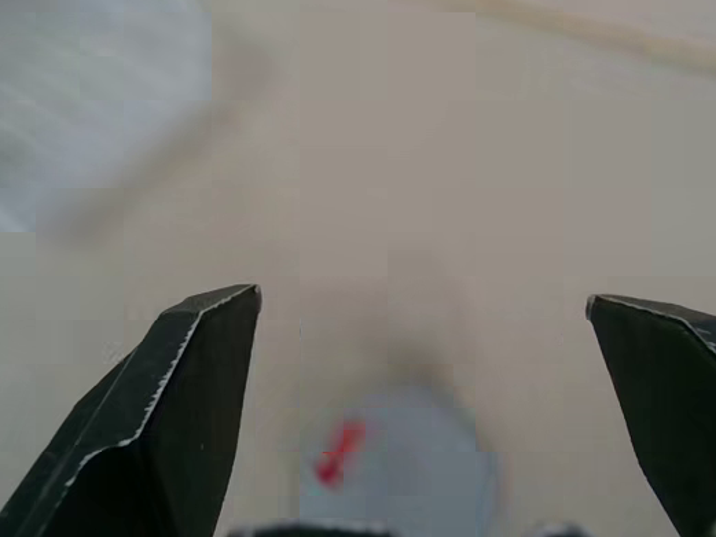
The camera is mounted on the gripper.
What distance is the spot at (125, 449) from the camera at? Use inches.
2.3 in
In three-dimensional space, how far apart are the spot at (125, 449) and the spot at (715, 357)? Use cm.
7.1 cm
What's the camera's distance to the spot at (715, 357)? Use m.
0.067 m
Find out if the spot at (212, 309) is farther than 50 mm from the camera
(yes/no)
Yes
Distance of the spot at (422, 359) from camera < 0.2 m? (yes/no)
Yes
